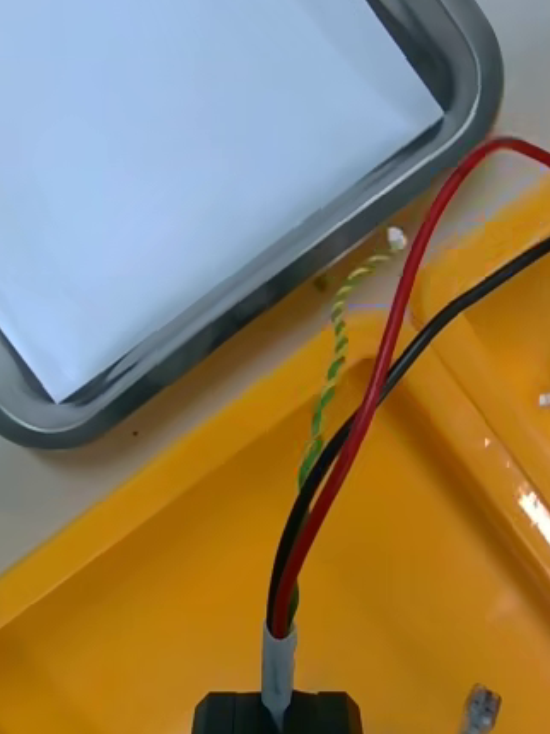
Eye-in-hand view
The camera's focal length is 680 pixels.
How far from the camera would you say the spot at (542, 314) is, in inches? Roughly 11.8 inches
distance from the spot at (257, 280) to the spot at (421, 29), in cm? Roughly 12.1 centimetres
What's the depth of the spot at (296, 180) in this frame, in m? Roughly 0.293 metres
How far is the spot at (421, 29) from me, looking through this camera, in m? Roughly 0.274 metres
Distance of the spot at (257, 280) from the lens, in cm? Roughly 28.1 centimetres
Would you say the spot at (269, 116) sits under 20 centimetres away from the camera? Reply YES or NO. NO
